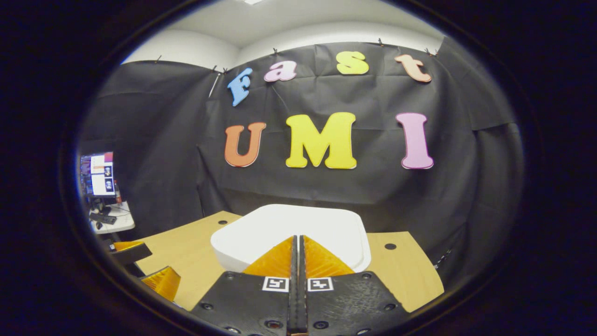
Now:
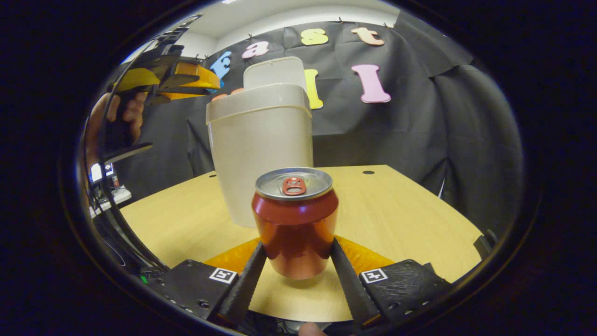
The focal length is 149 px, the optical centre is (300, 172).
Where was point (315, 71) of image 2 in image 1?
[352, 116]
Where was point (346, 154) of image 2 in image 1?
[371, 223]
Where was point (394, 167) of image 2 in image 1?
[414, 236]
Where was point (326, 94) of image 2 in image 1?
[362, 152]
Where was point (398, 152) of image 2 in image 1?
[423, 222]
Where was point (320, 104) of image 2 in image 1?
[353, 164]
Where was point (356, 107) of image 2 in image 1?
[393, 173]
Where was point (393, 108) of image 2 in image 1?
[431, 171]
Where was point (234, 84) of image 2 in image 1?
[253, 115]
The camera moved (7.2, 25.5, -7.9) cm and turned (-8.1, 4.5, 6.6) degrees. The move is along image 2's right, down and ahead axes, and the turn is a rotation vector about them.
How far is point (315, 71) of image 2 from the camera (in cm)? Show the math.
Match in image 1: (352, 116)
Lens distortion: too large to triangulate
Depth by eye ~ 67.6 cm
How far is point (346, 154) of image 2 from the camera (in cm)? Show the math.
Match in image 1: (371, 223)
Lens distortion: too large to triangulate
Depth by eye ~ 76.2 cm
